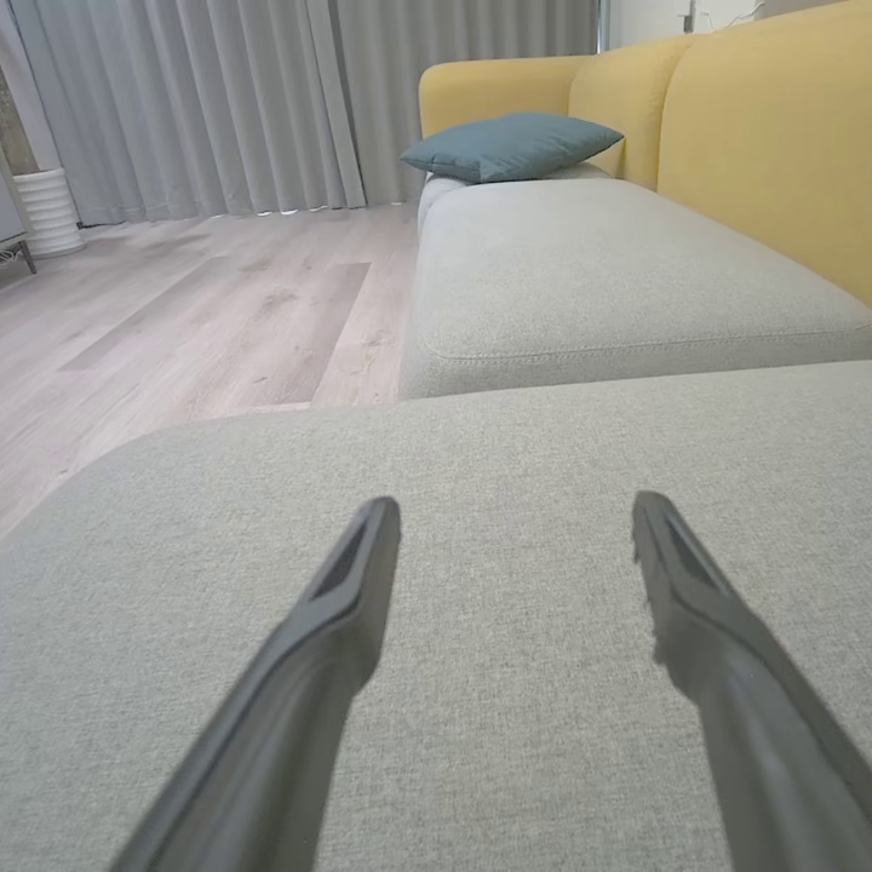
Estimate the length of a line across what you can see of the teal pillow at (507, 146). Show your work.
Actual span ≈ 65.3 cm
Opposite edges: (402, 155), (622, 138)
Apparent span = √((622 - 402)² + (155 - 138)²) = 221 px
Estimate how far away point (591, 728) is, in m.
0.213
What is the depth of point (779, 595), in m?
0.256
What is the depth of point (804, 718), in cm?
6.4
